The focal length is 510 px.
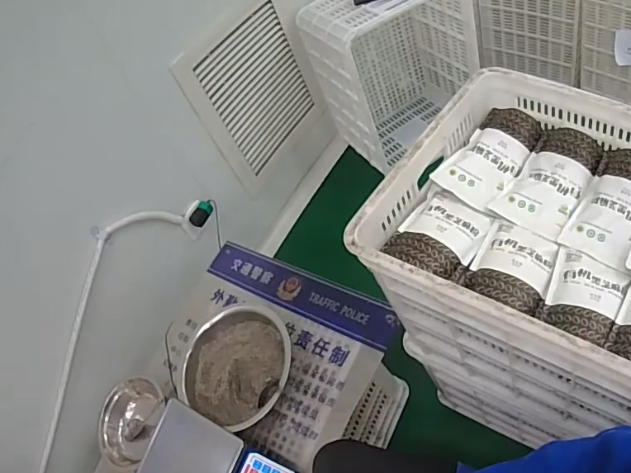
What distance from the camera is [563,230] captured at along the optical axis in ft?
2.294

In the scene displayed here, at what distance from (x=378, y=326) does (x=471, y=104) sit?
46.8cm

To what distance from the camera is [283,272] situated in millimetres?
1189

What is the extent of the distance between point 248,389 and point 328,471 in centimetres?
30.3

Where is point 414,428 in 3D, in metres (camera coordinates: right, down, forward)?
(0.232, 0.473, 1.172)

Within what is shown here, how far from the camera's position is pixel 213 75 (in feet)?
4.502

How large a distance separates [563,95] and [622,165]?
153 mm

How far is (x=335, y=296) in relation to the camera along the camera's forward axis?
42.66 inches

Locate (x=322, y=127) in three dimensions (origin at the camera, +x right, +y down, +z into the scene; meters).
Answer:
(0.009, -0.388, 1.806)

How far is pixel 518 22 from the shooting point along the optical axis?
1.590 m

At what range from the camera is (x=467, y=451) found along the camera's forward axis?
1.139 metres

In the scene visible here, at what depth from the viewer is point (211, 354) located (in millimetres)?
1033

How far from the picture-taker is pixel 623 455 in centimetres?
29.6

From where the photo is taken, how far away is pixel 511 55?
1.756 meters

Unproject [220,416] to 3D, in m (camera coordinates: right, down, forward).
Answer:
(-0.203, 0.340, 0.954)
